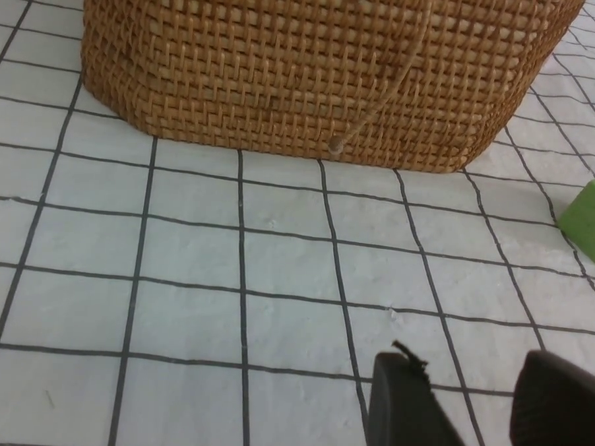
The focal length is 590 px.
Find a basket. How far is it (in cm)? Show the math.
Location: (311, 72)
Edges: (85, 86), (528, 86)
Size in pixels = 528 - 85 = 443 px
True size: about 25.3 cm
Distance from the camera = focal length * true size / size in pixels = 590 * 25.3 / 443 = 33.7 cm
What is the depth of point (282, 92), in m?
0.31
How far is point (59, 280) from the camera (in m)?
0.25
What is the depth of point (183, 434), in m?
0.21
